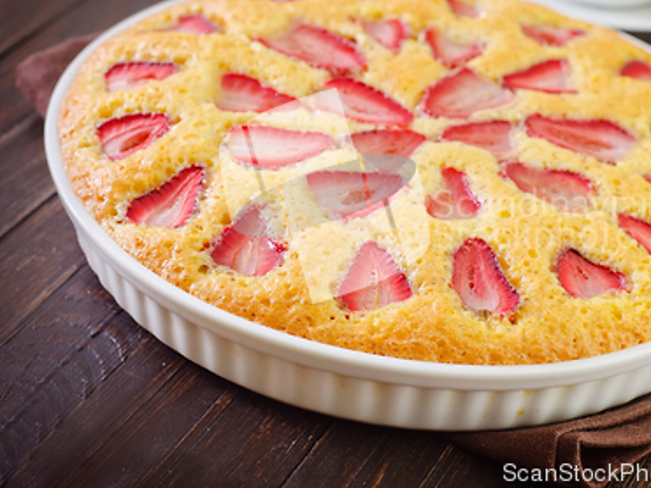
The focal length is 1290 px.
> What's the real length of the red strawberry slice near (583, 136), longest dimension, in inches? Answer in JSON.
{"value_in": 1.6}
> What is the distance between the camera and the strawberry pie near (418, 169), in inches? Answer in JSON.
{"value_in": 17.2}
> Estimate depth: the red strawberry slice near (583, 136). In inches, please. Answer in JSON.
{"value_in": 18.5}
